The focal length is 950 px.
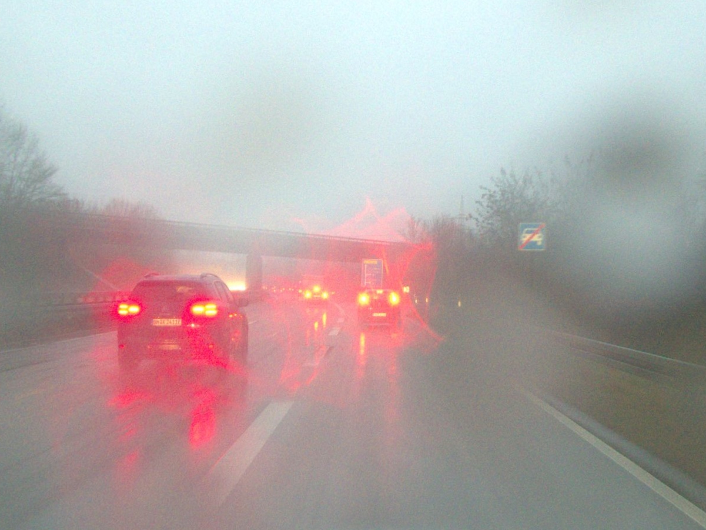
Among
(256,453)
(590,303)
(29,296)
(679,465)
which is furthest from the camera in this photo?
(29,296)

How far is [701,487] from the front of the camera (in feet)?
24.0

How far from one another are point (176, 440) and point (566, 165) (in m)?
11.2

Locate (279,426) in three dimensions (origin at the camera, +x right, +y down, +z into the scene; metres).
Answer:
(-0.80, 1.68, 10.38)

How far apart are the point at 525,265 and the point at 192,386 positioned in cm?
961

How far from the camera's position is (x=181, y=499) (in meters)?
6.92

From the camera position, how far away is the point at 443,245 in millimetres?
22018

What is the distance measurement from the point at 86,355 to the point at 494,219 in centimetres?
1041

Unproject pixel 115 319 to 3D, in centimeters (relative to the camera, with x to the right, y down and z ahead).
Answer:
(-365, 80, 1485)

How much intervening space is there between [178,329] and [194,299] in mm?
524

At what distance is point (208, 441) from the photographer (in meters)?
15.0

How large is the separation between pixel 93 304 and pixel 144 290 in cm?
79

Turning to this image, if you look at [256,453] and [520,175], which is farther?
[520,175]

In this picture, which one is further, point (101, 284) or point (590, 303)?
point (590, 303)

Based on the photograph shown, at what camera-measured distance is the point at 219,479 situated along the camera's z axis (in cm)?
760

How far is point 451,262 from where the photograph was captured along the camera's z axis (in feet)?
72.1

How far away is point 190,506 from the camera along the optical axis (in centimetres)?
674

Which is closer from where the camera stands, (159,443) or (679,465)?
(679,465)

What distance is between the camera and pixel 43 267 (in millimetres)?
23089

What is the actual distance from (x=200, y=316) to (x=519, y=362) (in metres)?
9.15

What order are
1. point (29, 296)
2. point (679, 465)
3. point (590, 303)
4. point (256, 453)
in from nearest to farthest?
point (679, 465) → point (256, 453) → point (590, 303) → point (29, 296)

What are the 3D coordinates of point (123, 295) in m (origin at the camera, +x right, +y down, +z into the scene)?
(-3.56, 0.46, 14.95)

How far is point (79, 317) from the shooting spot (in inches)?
583
